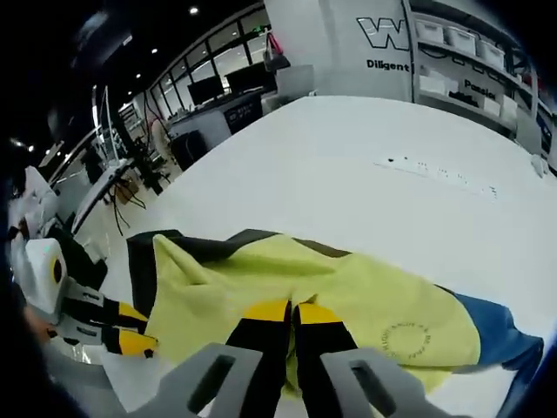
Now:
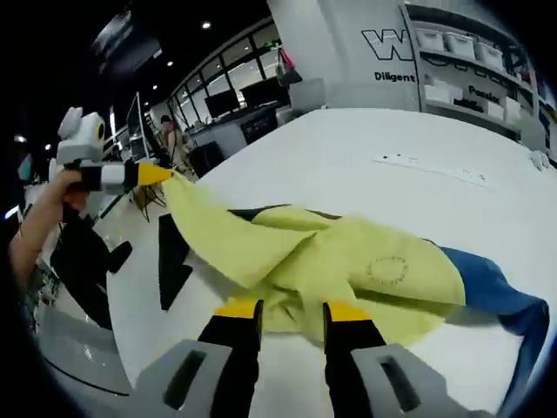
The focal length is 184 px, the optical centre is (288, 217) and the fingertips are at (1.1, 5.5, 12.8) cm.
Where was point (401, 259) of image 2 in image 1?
[423, 326]
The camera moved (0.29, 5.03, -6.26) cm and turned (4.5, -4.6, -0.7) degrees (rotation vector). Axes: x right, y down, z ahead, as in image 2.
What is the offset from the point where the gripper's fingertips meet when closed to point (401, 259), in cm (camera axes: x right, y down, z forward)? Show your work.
In image 1: (423, 326)
Lens distortion: too large to triangulate
Depth ≈ 13.7 cm
Right of the camera ≈ 10.0 cm
Down from the camera ≈ 3.6 cm
Offset = (right, down, depth) − fingertips = (10.0, 3.6, 13.7) − (1.1, 5.5, 12.8) = (8.9, -1.9, 0.9) cm
Between the fingers? no
